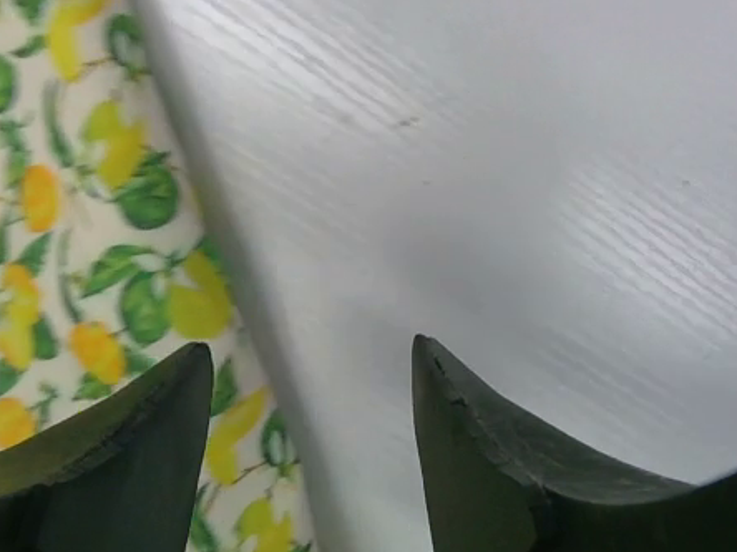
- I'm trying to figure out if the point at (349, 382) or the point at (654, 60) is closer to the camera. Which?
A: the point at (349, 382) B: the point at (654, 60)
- B
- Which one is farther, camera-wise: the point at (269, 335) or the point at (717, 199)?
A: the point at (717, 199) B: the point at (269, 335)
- B
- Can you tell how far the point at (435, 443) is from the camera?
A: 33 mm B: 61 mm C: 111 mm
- C
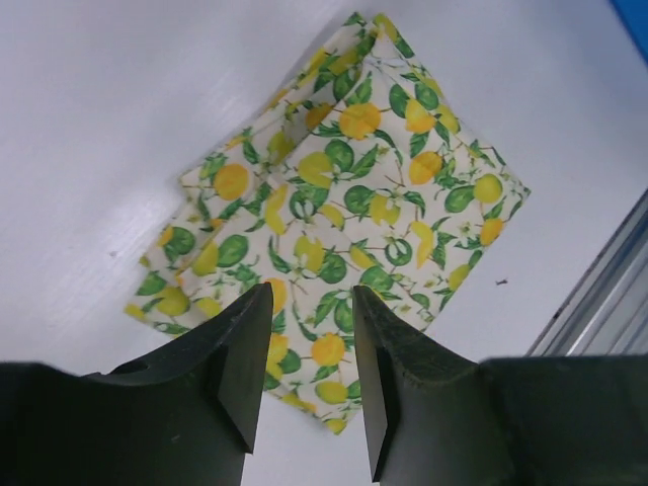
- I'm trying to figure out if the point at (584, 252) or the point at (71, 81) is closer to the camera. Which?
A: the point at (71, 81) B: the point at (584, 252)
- A
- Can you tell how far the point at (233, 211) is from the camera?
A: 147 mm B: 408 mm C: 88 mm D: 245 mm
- D
